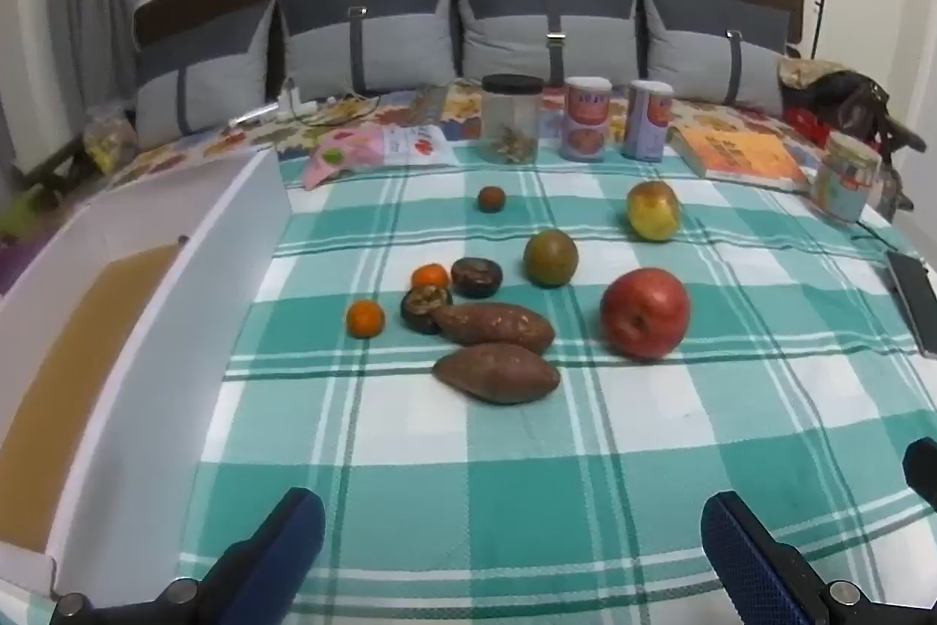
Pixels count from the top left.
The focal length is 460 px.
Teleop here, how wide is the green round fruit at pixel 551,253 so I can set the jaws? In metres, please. I'd estimate 0.047 m.
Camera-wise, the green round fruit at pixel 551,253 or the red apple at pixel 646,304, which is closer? The red apple, I think.
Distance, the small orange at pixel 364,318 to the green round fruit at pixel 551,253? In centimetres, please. I get 16.3 cm.
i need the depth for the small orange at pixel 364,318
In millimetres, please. That's 350 mm.
